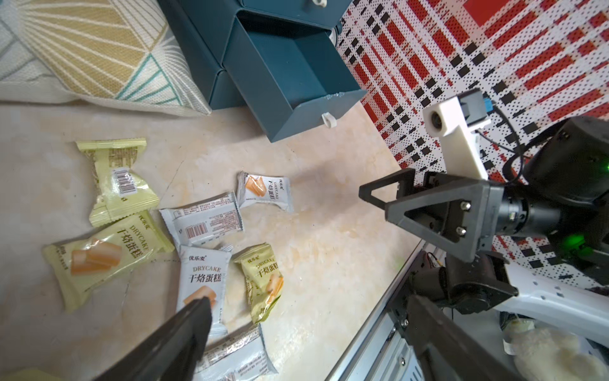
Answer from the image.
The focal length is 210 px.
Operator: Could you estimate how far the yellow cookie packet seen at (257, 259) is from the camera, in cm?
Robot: About 25.3cm.
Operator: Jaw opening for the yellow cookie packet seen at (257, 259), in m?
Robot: Close to 0.045m.
